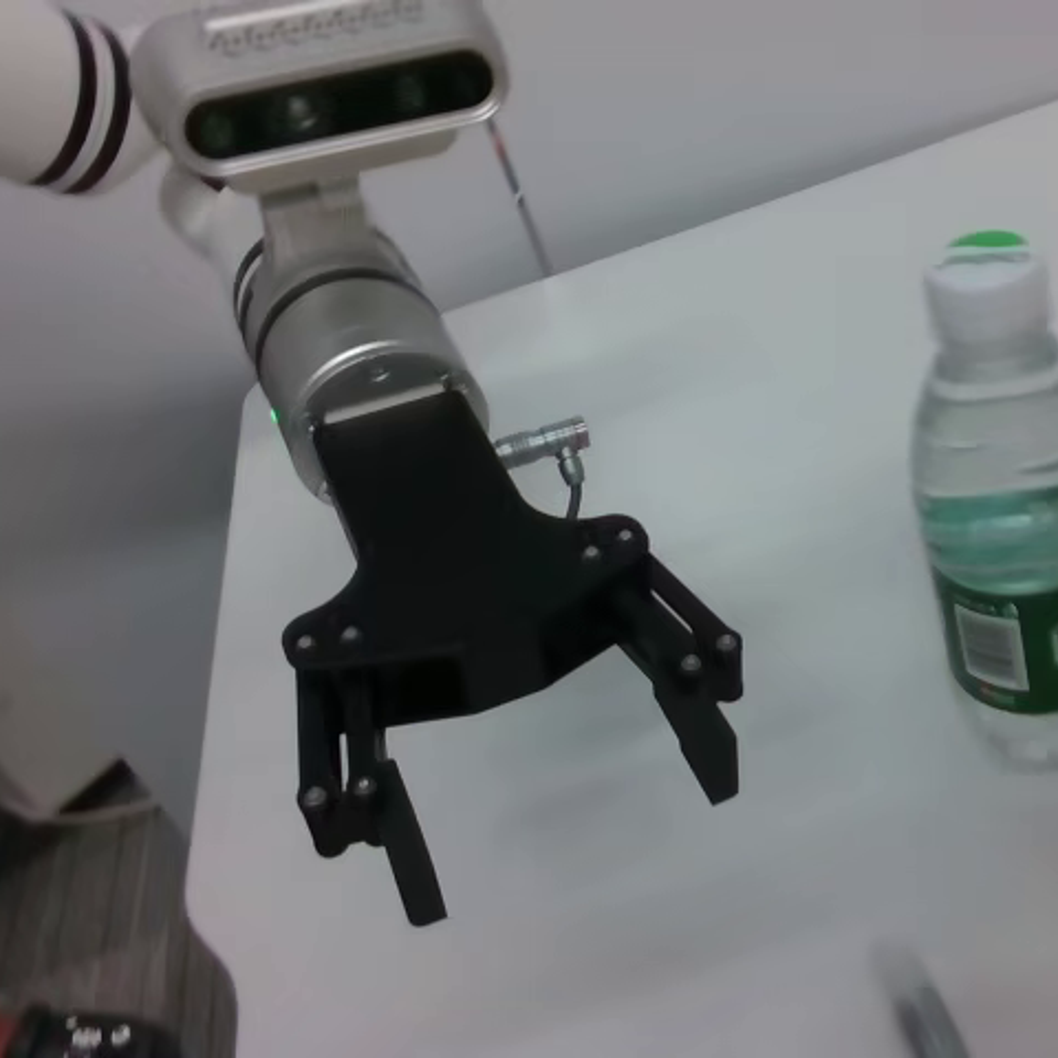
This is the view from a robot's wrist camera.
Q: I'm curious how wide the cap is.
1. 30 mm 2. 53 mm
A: 1
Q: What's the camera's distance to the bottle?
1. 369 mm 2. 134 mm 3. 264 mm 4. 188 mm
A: 1
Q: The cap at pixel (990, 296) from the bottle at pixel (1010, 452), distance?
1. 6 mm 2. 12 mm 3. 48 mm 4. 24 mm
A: 3
